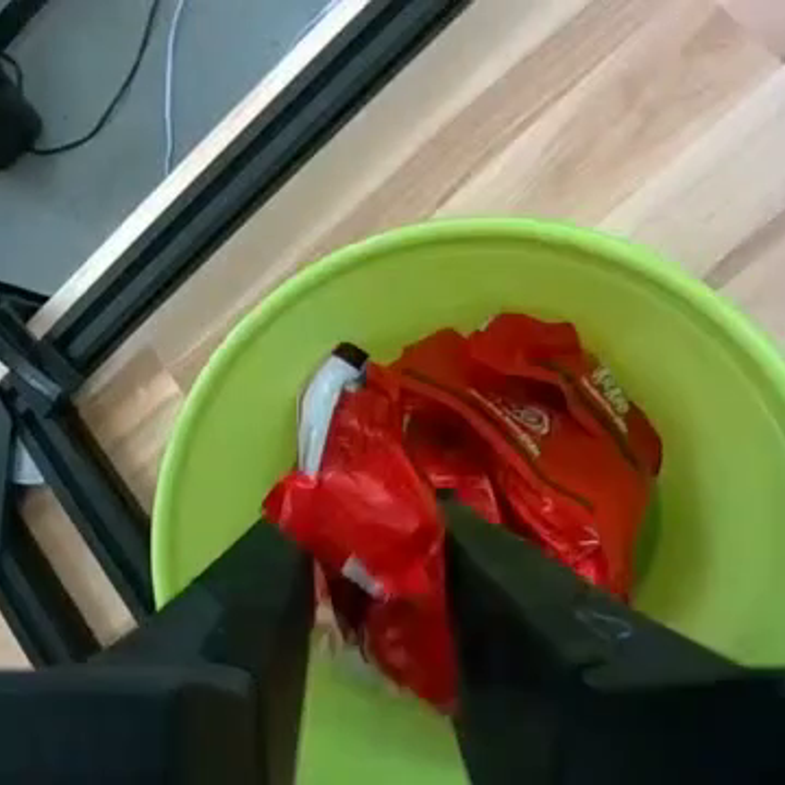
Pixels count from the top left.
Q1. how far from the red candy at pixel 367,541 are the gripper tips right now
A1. about 1.8 centimetres

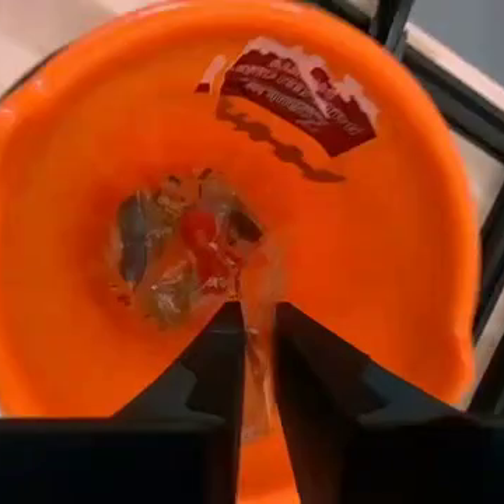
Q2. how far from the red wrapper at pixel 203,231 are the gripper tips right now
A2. about 14.9 centimetres

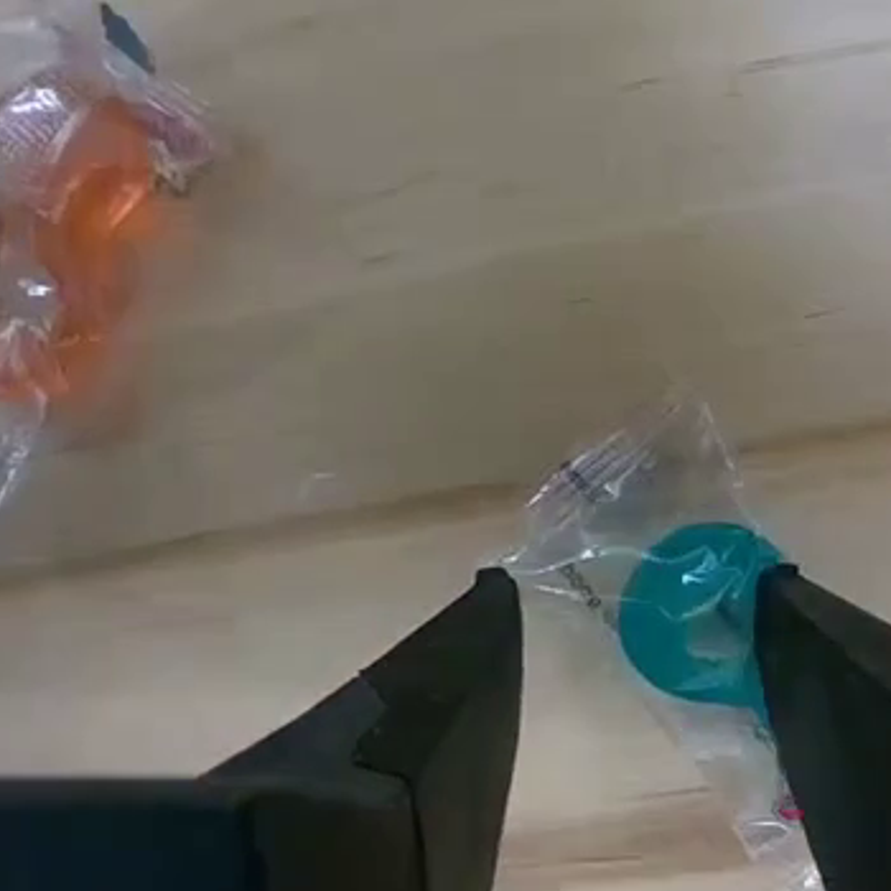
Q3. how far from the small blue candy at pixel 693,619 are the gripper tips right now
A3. about 0.7 centimetres

